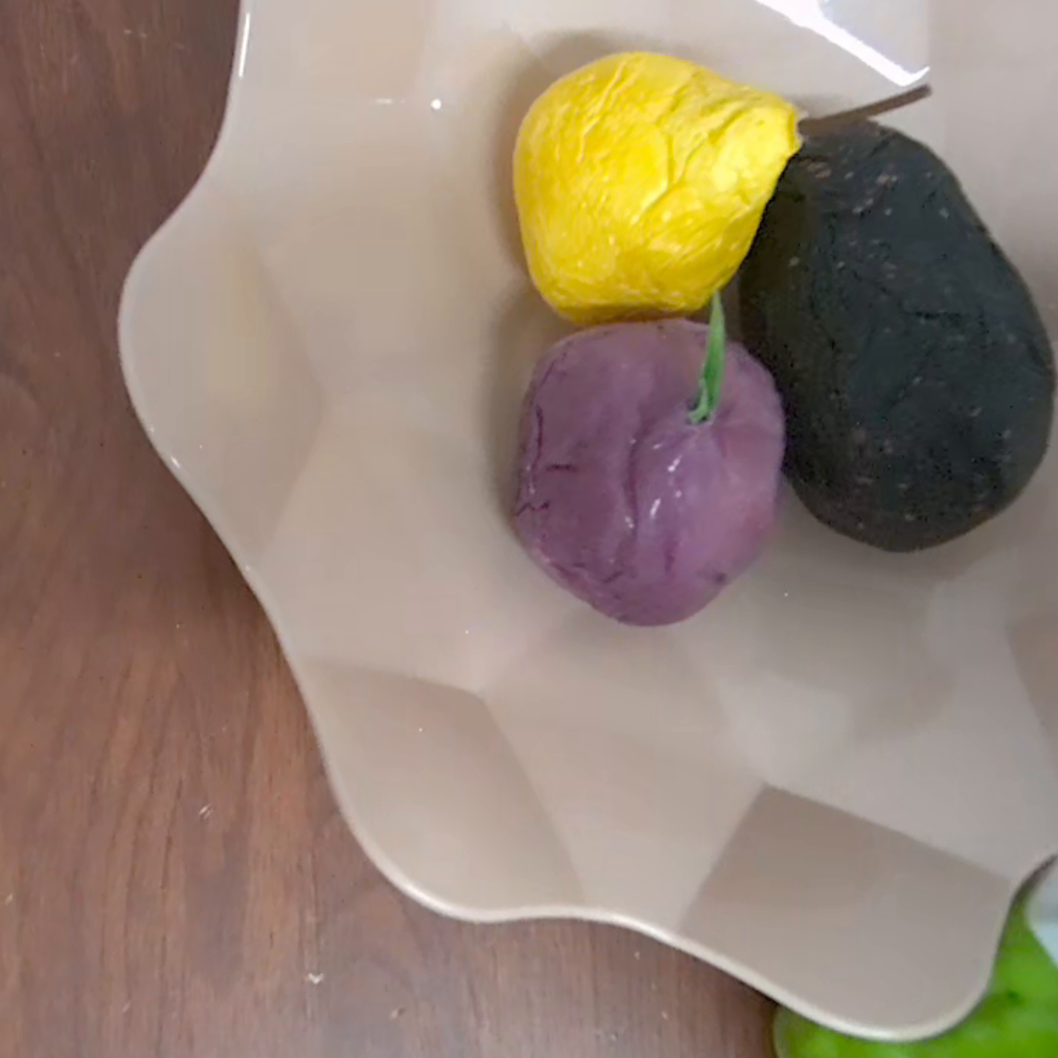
<question>Which side edge of the image is the yellow fruit at pixel column 638, row 185 not nearer to than the near-black avocado, left or right? Format: JSON</question>
<answer>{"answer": "right"}</answer>
<question>From the camera's view, is the claim 'the yellow fruit at pixel column 638, row 185 is not right of the near-black avocado' mistaken? Format: JSON</question>
<answer>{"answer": "no"}</answer>
